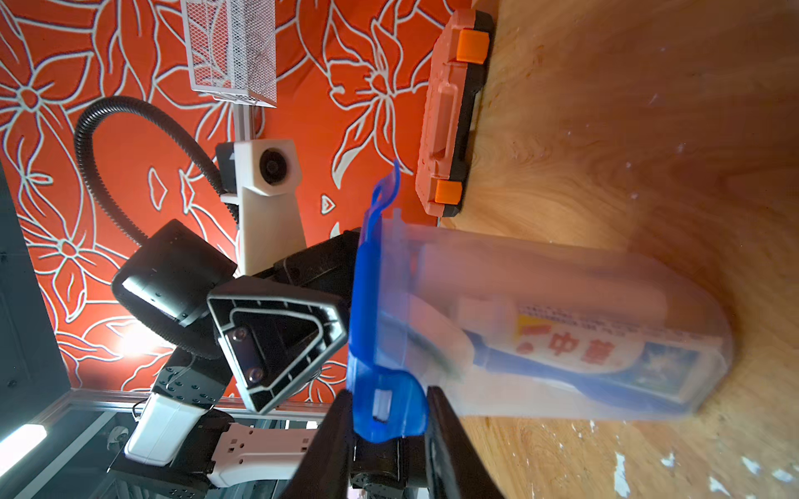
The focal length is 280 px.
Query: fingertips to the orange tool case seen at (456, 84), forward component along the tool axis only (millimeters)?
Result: 384 millimeters.
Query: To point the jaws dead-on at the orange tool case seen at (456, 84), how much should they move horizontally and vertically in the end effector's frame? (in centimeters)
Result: 8.9 centimeters to the right / 10.0 centimeters up.
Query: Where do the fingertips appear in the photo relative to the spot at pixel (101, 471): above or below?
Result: Above.
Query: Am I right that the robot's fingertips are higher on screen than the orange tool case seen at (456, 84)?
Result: No.
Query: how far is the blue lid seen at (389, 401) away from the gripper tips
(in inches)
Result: 0.3 inches.
